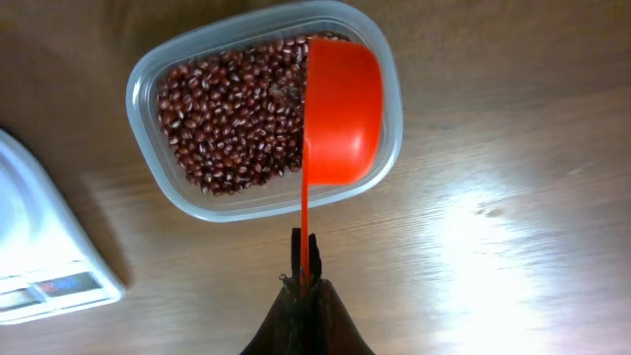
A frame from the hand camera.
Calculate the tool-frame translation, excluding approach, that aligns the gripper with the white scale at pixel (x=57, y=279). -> Left: 25.4 centimeters, down: 15.2 centimeters.
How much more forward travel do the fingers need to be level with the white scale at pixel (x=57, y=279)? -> 17.0 centimeters.
